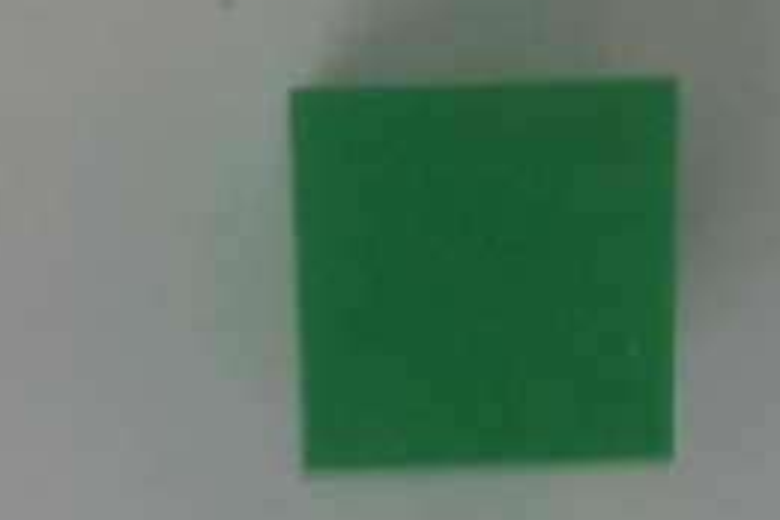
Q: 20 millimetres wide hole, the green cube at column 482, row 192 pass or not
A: no
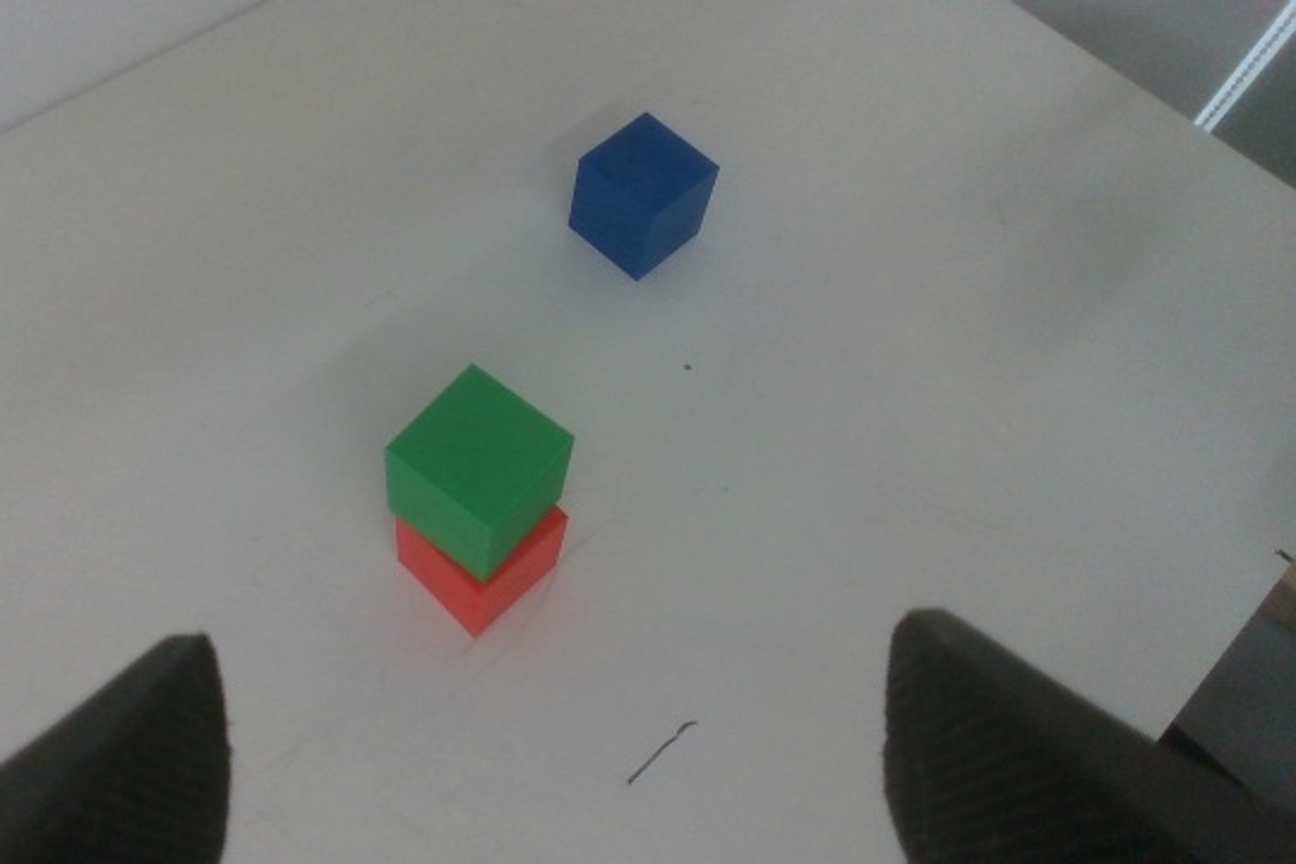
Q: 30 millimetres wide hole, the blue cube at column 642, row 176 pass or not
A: no
